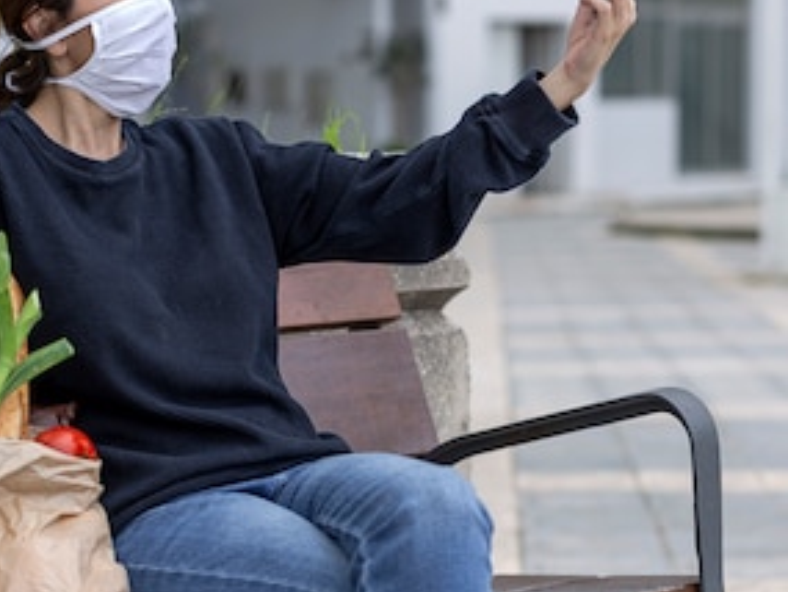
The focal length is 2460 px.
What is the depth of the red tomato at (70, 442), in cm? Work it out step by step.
Edge pixels: (36, 436), (98, 458)
True size: about 8.6 cm
Apparent size = sqrt((98 - 36)^2 + (458 - 436)^2) = 66 px
Distance = focal length * true size / apparent size = 2460 * 8.6 / 66 = 320.5 cm
